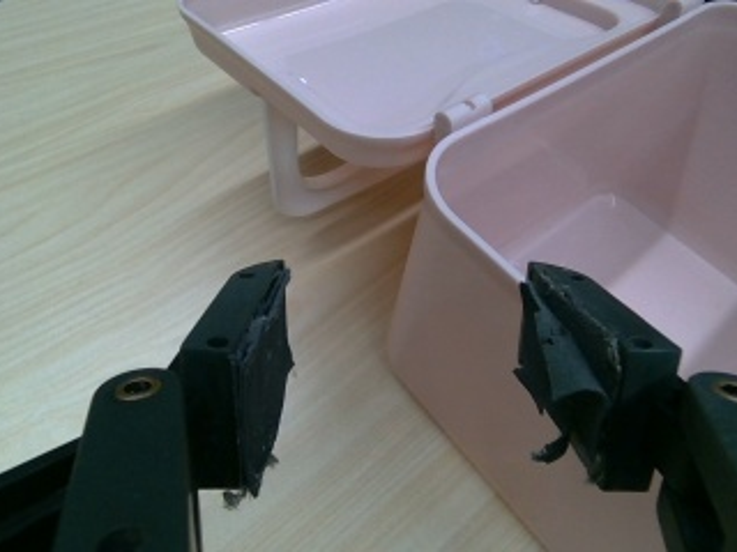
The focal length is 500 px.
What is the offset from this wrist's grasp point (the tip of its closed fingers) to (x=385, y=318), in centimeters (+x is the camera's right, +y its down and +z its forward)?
(0.0, 1.6, 15.2)

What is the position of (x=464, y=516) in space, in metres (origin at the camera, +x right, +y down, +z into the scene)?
(0.041, 0.104, 0.215)

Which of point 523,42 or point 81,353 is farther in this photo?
point 523,42

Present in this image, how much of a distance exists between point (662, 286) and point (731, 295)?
0.042m

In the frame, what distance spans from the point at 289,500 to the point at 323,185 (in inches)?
6.19

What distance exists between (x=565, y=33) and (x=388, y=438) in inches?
9.02

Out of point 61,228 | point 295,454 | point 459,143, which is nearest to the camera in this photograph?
point 459,143

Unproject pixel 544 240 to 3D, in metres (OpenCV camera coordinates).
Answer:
(0.107, -0.022, 0.304)

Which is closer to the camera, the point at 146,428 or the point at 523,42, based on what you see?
the point at 146,428

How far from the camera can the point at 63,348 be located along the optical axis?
0.236m

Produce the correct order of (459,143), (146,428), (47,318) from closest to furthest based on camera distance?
1. (146,428)
2. (459,143)
3. (47,318)

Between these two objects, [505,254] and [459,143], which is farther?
[505,254]

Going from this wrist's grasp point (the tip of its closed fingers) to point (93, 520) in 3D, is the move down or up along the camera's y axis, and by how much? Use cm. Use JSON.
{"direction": "down", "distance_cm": 1.8}

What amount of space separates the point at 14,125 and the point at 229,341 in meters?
0.330

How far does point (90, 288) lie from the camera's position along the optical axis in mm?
255

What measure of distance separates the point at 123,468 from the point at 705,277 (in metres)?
0.338

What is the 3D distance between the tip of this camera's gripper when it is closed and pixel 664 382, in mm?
53

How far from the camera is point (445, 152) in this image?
157 mm

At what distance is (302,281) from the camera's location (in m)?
0.272

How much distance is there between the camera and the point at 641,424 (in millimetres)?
75

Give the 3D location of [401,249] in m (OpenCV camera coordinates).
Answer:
(0.019, -0.015, 0.291)

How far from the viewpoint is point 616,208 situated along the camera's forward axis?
1.064 ft

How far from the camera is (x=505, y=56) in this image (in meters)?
0.245

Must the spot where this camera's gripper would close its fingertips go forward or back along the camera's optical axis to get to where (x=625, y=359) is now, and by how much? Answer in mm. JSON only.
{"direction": "back", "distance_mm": 40}

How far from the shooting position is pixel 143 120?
12.83 inches

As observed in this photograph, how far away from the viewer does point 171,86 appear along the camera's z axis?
1.139ft

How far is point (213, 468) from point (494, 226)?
21.3 cm
